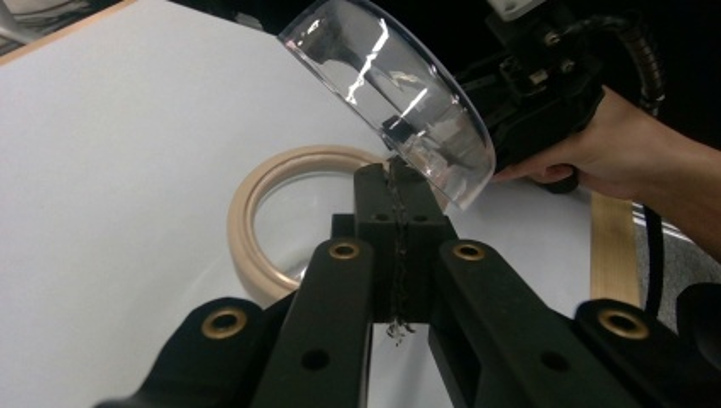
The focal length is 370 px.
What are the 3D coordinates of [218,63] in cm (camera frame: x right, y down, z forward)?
(-13.8, -13.7, 35.6)

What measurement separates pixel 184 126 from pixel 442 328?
28.7 cm

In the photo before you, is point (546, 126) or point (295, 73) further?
point (295, 73)

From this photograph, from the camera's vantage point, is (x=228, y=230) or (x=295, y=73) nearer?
(x=228, y=230)

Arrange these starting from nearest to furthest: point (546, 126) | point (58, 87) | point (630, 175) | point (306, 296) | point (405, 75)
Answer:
point (306, 296)
point (405, 75)
point (546, 126)
point (630, 175)
point (58, 87)

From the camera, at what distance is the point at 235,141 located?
0.294 m

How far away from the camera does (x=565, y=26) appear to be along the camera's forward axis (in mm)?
176

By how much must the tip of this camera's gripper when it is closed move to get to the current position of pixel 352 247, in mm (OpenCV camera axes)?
(-6, 14, -27)

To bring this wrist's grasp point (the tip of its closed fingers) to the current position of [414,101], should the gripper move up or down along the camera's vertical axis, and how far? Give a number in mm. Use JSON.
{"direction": "up", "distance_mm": 32}

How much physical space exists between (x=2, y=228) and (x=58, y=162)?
5.8 cm

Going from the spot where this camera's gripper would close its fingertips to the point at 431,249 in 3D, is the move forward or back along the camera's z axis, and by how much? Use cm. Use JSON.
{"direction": "back", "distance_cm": 2.2}

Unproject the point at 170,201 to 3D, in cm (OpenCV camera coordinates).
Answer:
(-13.0, -0.2, 25.2)

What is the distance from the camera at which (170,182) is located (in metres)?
0.263

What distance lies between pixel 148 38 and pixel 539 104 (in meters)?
0.373

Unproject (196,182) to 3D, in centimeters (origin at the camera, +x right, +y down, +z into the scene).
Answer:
(-11.8, -1.6, 26.5)

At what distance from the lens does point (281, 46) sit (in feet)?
1.267

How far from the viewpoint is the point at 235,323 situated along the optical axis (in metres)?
0.061

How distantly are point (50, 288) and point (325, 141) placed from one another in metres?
0.203

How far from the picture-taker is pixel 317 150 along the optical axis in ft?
0.541

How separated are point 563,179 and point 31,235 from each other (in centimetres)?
35.8

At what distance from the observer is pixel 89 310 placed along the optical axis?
0.202 metres

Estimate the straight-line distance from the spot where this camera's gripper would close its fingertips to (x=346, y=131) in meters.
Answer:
0.217

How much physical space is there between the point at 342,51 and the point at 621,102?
7.53 inches

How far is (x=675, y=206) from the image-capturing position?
238mm

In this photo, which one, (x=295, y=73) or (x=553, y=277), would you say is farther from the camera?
(x=295, y=73)

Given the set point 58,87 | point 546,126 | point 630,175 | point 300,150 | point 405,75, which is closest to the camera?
point 405,75

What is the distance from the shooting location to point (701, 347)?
0.278 m
